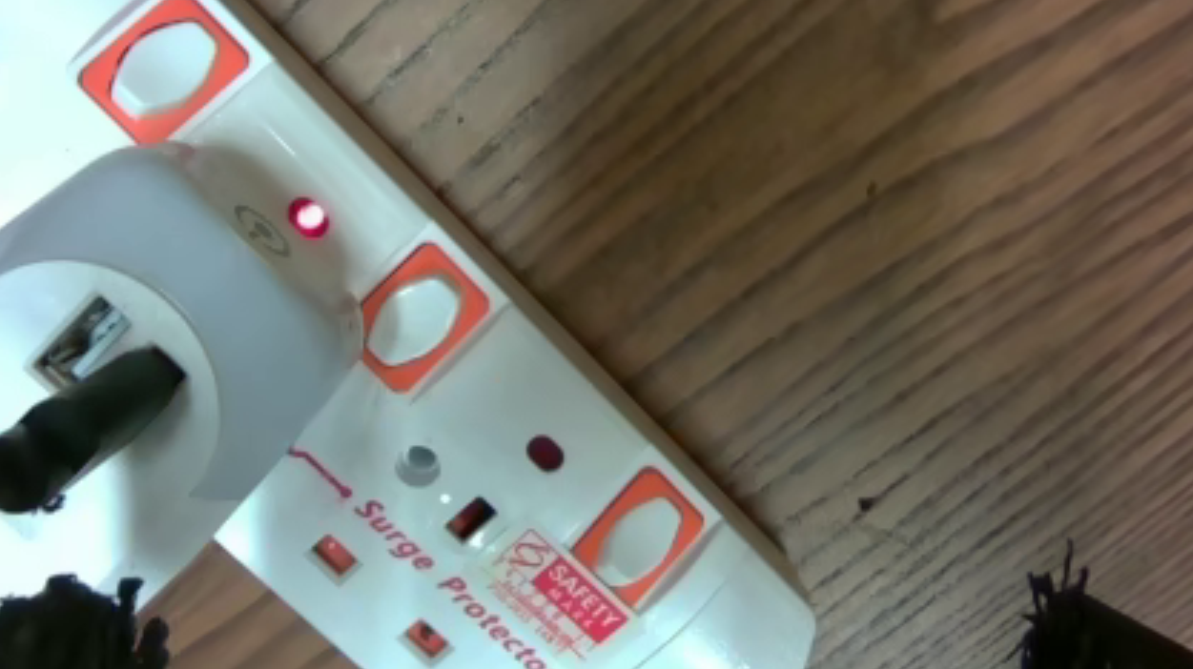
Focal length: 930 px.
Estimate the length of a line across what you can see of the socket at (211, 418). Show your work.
Real size ≈ 7.5 cm
Edge pixels: (56, 569), (433, 206)
Apparent size = sqrt((433 - 56)^2 + (569 - 206)^2) = 523 px
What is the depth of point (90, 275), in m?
0.114
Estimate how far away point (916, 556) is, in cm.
19.0
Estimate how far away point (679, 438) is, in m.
0.182
